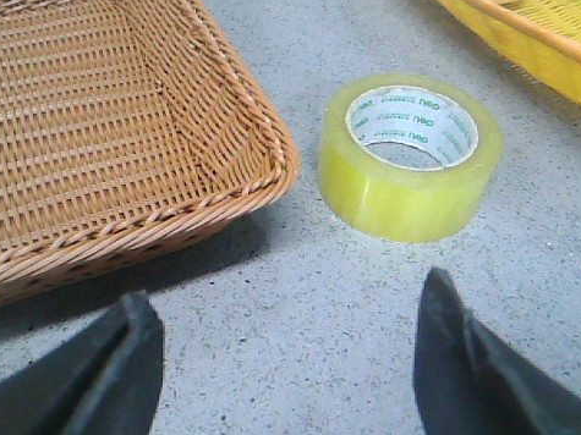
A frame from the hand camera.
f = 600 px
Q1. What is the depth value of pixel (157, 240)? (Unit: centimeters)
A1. Pixel (157, 240) sits about 28.0 centimeters away.

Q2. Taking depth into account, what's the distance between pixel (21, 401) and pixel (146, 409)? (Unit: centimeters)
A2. About 3.2 centimeters apart.

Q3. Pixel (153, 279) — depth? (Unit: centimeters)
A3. About 33.6 centimeters.

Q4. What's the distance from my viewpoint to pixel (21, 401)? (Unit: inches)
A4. That's 2.9 inches.

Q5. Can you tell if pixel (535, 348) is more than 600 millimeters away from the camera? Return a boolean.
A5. false

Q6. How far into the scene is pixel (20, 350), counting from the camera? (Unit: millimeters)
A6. Roughly 304 millimeters from the viewpoint.

